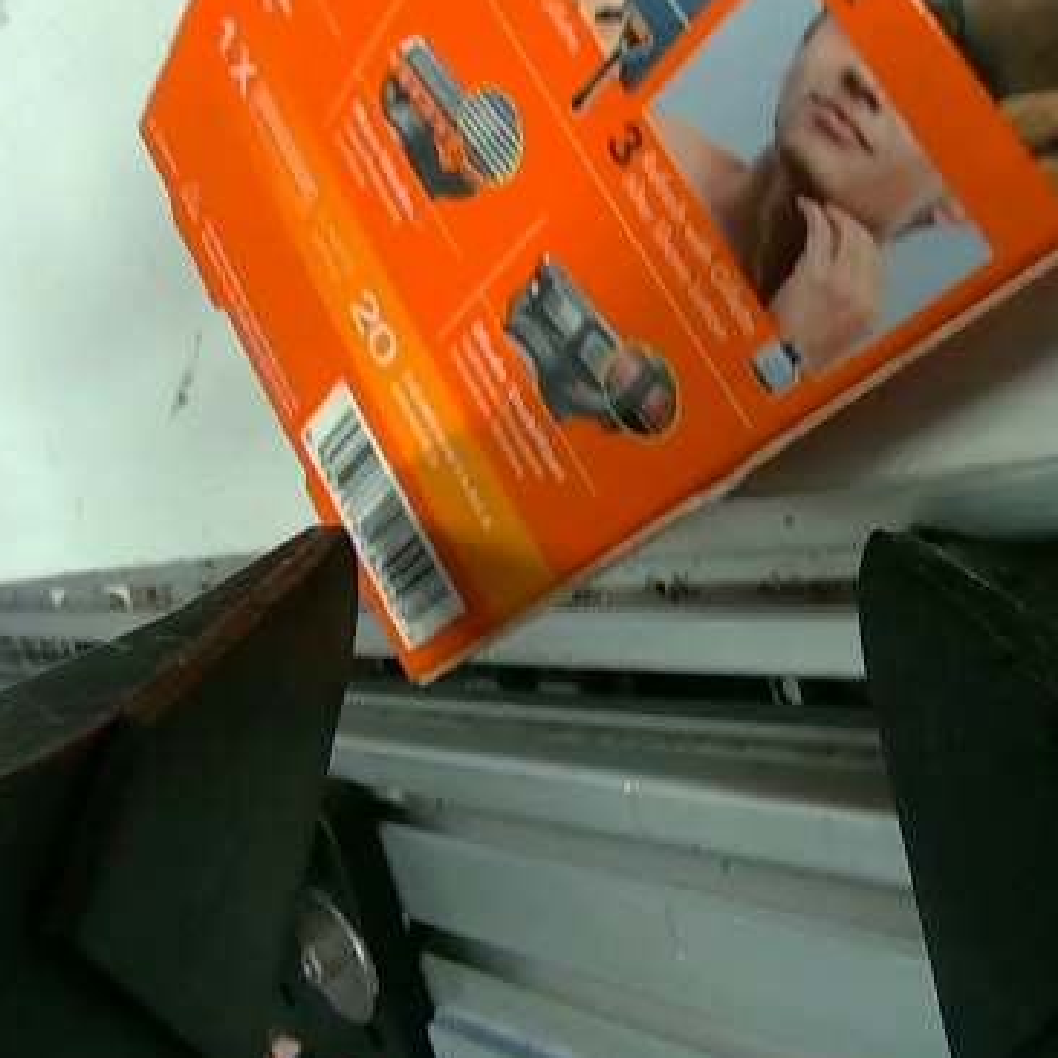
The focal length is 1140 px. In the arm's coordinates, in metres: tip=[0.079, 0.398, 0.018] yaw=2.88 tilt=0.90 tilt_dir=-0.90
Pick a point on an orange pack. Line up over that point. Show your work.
Orange pack: at (640, 70)
Spot straight below the gripper: (590, 544)
Offset right in the picture ≈ 0.017 m
Offset up in the picture ≈ 0.061 m
Picture right, in the arm's axes = (cos(yaw), sin(yaw)) = (cos(2.88), sin(2.88)) = (-0.966, 0.259)
Picture up, in the arm's axes = (-sin(yaw), cos(yaw)) = (-0.259, -0.966)
Move = offset right × picture right + offset up × picture up = 0.017 × (-0.966, 0.259) + 0.061 × (-0.259, -0.966) = (-0.032, -0.055) m
New position = tip + move = (0.079, 0.398) + (-0.032, -0.055) = (0.047, 0.343) m
Distance to move = √((-0.032)² + (-0.055)²) = 0.064 m
Lined up before moving (within 0.02 m)? 0.064 ≥ 0.02, so no
